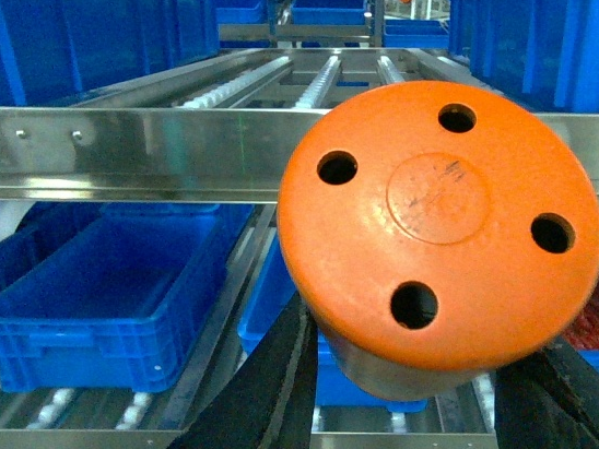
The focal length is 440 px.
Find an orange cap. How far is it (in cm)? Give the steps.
Position in the image: (439, 219)
Edges: (441, 82), (441, 370)
Apparent size = 370 - 82 = 288 px
Physical size: about 4.4 cm
Depth = focal length * physical size / apparent size = 440 * 4.4 / 288 = 6.7 cm
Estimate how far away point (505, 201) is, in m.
0.063
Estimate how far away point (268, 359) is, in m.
0.070
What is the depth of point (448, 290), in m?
0.062
